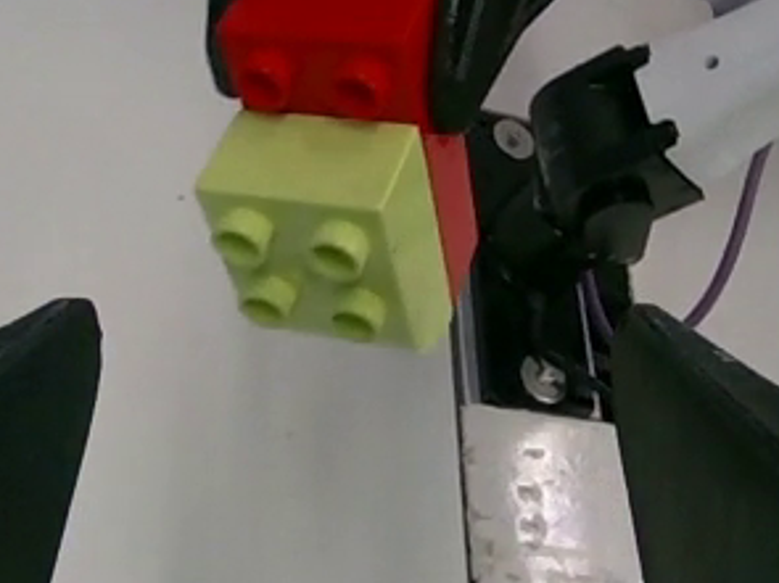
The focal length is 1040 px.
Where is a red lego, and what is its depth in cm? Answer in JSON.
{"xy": [318, 38], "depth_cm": 15.4}
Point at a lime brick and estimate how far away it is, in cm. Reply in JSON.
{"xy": [318, 204], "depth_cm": 15.1}
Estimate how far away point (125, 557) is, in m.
0.43
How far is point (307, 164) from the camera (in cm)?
15.7
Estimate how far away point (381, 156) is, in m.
0.15
